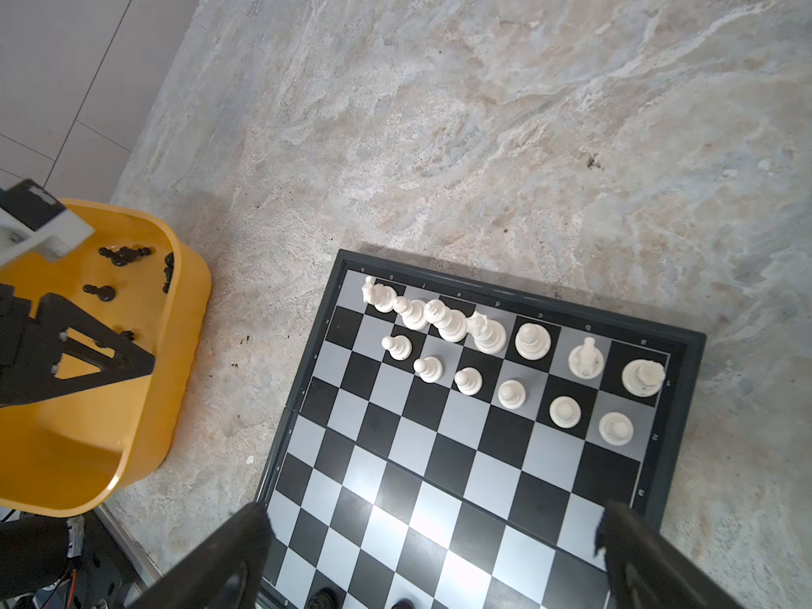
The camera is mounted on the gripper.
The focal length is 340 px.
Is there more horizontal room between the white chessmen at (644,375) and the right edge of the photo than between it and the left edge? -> No.
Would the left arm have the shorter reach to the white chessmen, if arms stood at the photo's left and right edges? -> No.
